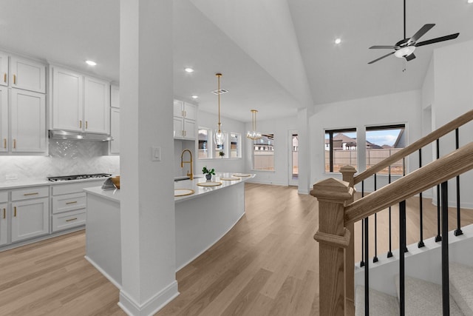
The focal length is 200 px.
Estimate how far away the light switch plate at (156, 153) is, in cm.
159.2
